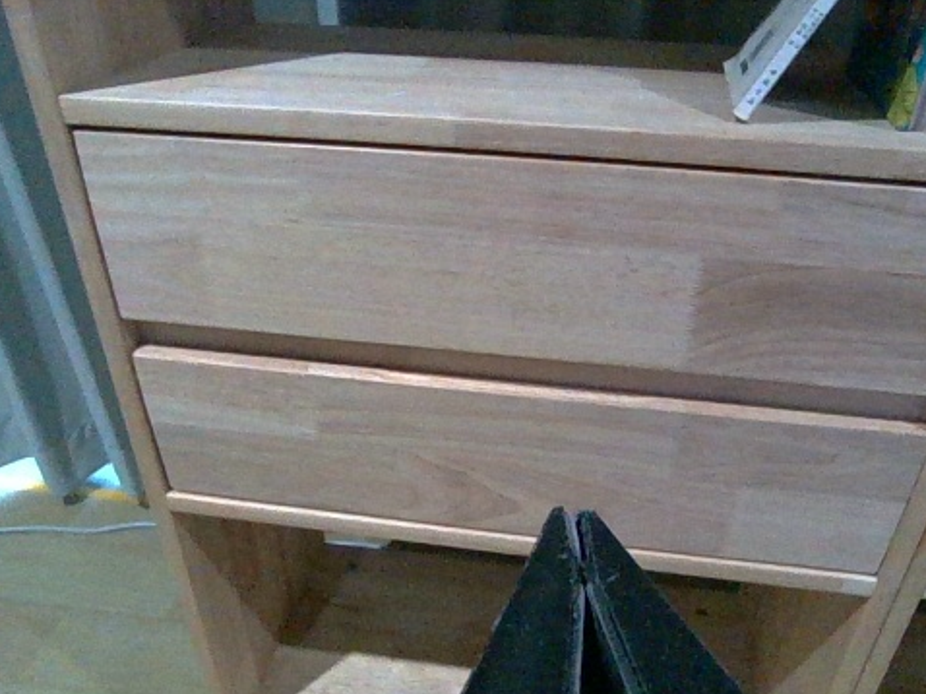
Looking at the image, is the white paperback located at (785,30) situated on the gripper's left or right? Right for the white paperback located at (785,30).
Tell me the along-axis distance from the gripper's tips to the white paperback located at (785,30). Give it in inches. Around 15.3in to go.
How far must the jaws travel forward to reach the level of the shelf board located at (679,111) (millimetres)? About 389mm.
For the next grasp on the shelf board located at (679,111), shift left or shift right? The answer is right.
